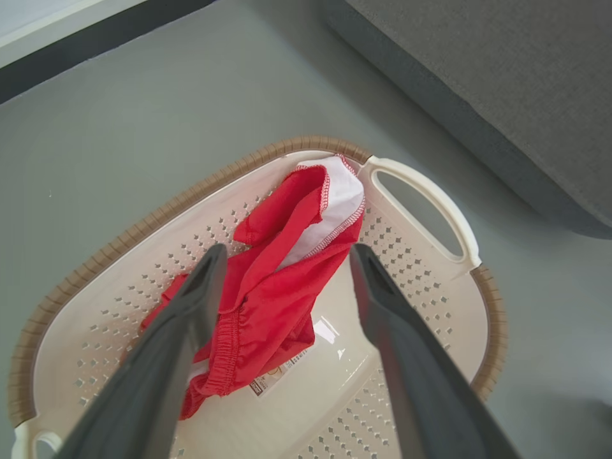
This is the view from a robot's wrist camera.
Input: depth from camera for the spot at (x=388, y=201)
A rough figure will do.
Output: 26cm
Input: Say which is more distant from the camera: the spot at (x=81, y=328) or the spot at (x=179, y=143).
Output: The spot at (x=179, y=143)
Input: What's the distance between the spot at (x=576, y=442) and the spot at (x=179, y=143)? A rough figure will do.
Output: 59cm
Input: Can you measure the spot at (x=81, y=328) to the spot at (x=388, y=201)? A rough figure will do.
Output: 26cm
Input: i need the depth for the spot at (x=282, y=138)
A rough figure will do.
Output: 41cm
Input: Could you check if the spot at (x=223, y=171) is closer to the camera than 13cm?
Output: No
